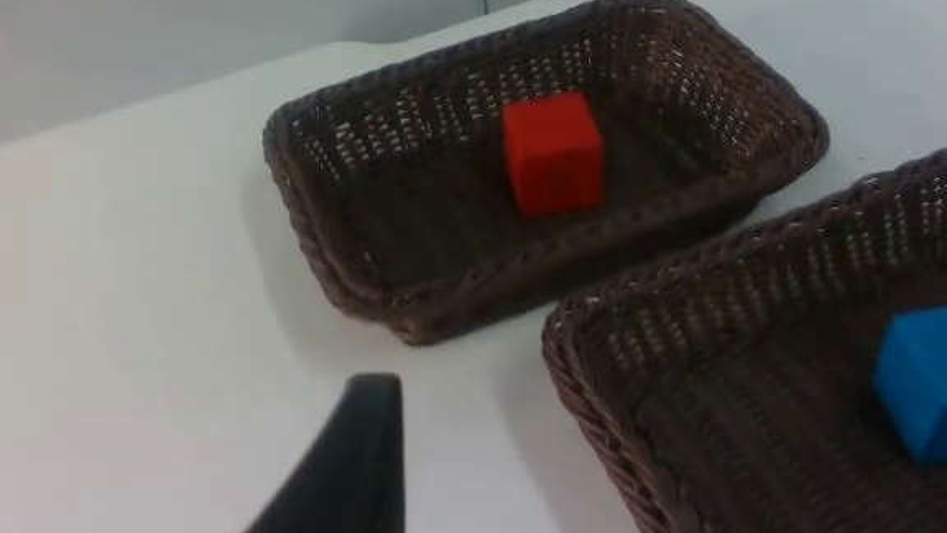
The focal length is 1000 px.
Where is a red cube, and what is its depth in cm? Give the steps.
Pixel: (554, 152)
Endpoints: (545, 98), (563, 211)
Size in pixels = √((563 − 545)² + (211 − 98)²) = 114 px
Actual size ≈ 6.8 cm
Depth = focal length × actual size / size in pixels = 1000 × 6.8 / 114 = 59.6 cm
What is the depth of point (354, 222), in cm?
61.6
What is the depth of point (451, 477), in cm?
50.2
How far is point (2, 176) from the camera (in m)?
0.710
